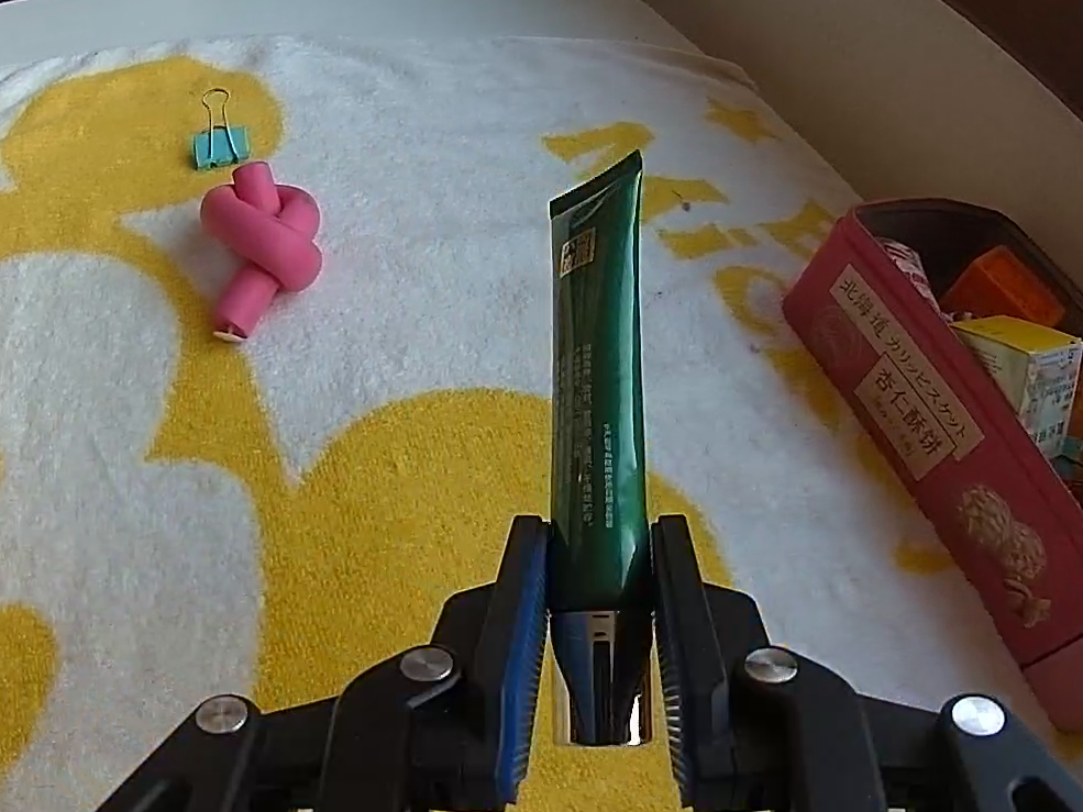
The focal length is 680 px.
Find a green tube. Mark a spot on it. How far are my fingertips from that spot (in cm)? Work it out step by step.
Where the fingertips would meet: at (599, 535), depth ≈ 13.1 cm
Green tube: at (597, 357), depth ≈ 12.6 cm
Ahead = object depth − fingertip depth = 12.6 − 13.1 = -0.5 cm
Right of the fingertips ≈ 0.0 cm
Down from the fingertips ≈ -3.5 cm
Distance = √(ahead² + right² + down²) = √((-0.5)² + 0.0² + (-3.5)²) = 3.5 cm
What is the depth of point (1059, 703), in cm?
19.1
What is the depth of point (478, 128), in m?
0.329
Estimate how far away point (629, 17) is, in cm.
52.9
